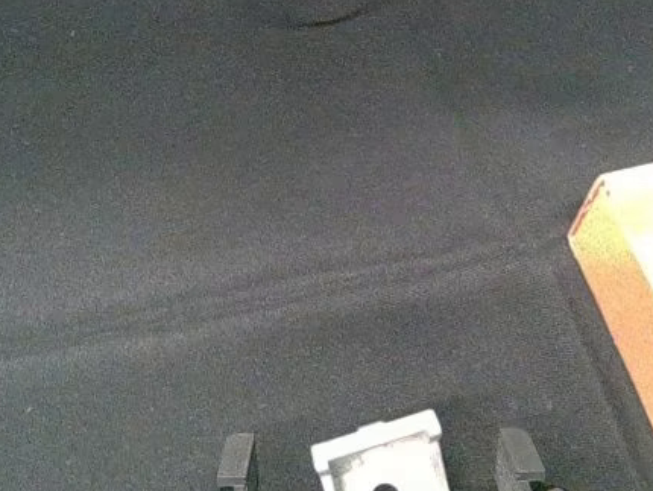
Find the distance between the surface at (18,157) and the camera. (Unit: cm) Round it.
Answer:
The surface at (18,157) sits about 26 centimetres away.
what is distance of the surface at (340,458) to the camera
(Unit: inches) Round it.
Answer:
6 inches from the camera.
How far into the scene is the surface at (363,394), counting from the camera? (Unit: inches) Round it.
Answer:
Its depth is about 8 inches.
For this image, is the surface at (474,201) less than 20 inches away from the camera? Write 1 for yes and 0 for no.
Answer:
1
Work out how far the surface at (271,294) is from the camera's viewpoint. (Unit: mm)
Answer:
About 226 millimetres.
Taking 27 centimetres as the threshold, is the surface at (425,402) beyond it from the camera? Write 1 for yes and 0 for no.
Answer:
0
